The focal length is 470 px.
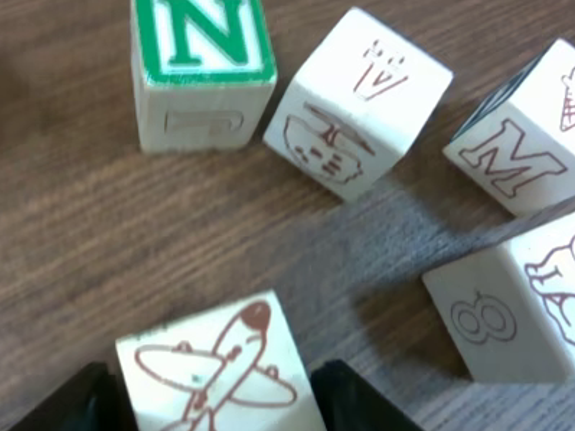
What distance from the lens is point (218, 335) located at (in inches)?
3.21

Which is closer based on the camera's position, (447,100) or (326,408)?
(326,408)

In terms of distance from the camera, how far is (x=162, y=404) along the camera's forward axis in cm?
7.6

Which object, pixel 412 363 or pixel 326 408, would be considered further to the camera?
pixel 412 363

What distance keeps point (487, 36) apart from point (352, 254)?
0.329 ft

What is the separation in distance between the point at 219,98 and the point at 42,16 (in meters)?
0.068

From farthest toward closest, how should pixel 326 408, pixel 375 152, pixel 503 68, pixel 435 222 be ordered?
pixel 503 68
pixel 435 222
pixel 375 152
pixel 326 408

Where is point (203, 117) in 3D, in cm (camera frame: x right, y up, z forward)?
(-2.0, 2.3, 11.0)

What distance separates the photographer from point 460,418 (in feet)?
0.405

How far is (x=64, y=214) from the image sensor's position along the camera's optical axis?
11.1 cm

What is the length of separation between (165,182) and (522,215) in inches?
4.09

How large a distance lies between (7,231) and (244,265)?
59mm

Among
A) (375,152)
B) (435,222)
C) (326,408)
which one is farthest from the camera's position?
(435,222)

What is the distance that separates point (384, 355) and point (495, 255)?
37mm

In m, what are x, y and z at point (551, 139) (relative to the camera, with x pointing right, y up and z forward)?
(0.064, 0.019, 0.124)

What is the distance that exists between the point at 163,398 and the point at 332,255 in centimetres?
6.5

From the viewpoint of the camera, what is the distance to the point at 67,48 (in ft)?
0.415

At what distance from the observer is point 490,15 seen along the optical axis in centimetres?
17.9

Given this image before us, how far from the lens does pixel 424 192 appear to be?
5.67 inches

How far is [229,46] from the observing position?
0.103m

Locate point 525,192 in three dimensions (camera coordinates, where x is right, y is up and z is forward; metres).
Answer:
(0.065, 0.006, 0.139)

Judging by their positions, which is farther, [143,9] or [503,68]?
[503,68]

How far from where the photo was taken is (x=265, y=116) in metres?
0.137
